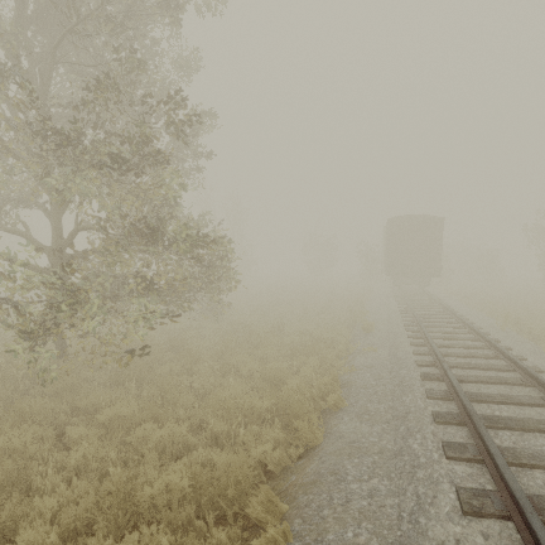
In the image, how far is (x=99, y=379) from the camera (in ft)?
31.0

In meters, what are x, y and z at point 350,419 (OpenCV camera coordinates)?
(1.21, 2.28, 5.92)

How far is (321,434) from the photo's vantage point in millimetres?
5365

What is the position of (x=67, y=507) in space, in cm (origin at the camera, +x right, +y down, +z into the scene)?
(-209, 243, 406)

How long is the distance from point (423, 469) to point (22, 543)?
13.2ft

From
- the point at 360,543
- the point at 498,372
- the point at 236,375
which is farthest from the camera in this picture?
the point at 236,375

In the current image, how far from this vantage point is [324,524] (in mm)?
3513

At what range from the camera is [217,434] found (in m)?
6.16

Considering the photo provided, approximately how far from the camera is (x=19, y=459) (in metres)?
5.33

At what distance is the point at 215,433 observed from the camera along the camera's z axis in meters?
6.16

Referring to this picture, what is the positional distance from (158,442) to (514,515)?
180 inches

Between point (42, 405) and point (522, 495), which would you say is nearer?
point (522, 495)

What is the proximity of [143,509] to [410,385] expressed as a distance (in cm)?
490

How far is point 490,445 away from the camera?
4.15 metres

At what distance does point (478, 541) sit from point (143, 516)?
3.39 metres

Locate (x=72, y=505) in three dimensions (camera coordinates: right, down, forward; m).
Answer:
(-2.15, 2.53, 4.27)

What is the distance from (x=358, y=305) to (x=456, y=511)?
53.8ft

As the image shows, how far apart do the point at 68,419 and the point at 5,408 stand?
1.82 metres

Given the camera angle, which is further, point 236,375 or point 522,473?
point 236,375

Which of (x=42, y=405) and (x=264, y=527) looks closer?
(x=264, y=527)

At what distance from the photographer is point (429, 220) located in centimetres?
2505

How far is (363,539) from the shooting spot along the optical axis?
3257 mm

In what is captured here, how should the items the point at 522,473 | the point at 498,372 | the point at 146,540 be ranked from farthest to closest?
the point at 498,372 → the point at 522,473 → the point at 146,540
